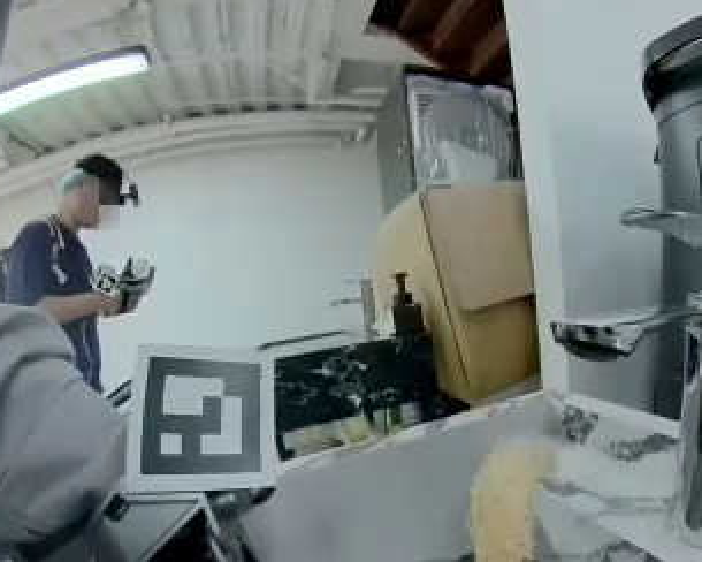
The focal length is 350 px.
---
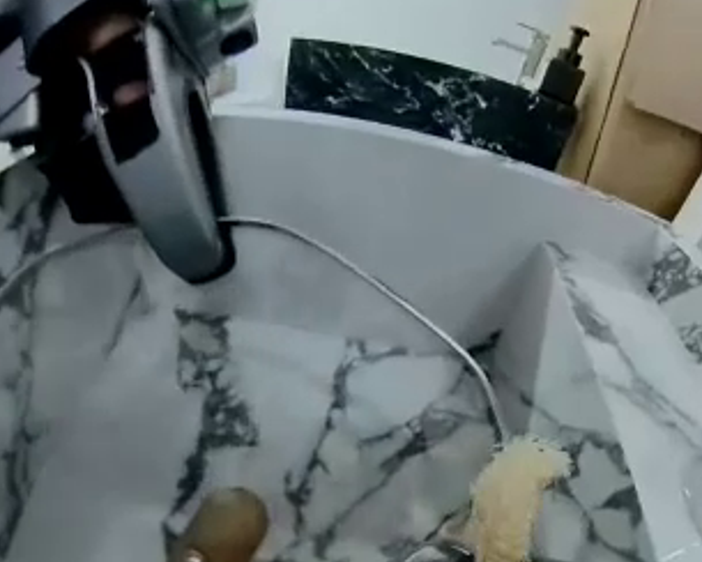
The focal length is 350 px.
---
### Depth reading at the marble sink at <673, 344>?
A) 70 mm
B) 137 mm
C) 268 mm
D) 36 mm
B

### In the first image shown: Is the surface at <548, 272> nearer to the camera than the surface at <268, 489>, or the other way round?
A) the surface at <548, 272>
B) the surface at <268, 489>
B

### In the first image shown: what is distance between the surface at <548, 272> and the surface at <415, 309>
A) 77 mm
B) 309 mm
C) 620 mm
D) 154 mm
B

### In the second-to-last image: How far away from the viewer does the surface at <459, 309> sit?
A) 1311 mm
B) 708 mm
B

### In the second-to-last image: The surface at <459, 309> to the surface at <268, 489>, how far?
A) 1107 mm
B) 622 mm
B

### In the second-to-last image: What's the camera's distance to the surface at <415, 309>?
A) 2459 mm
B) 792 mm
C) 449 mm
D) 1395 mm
B

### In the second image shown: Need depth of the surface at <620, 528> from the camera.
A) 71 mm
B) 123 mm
A

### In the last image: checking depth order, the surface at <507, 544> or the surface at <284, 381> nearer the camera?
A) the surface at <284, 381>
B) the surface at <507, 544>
B

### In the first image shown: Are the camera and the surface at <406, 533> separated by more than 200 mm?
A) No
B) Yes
B

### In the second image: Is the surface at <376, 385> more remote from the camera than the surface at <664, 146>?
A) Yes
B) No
B

